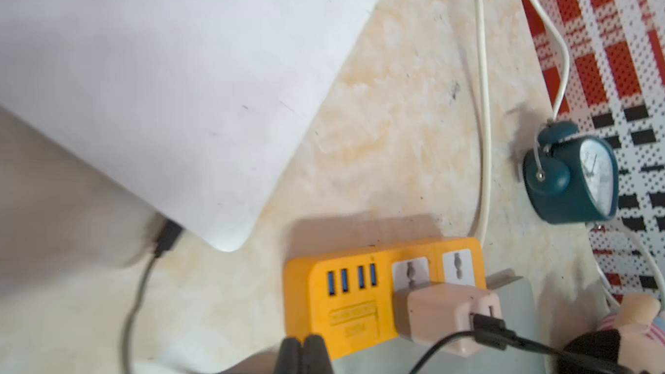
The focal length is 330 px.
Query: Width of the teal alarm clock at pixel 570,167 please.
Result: 10.6 cm
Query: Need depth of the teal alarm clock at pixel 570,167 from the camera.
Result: 32.7 cm
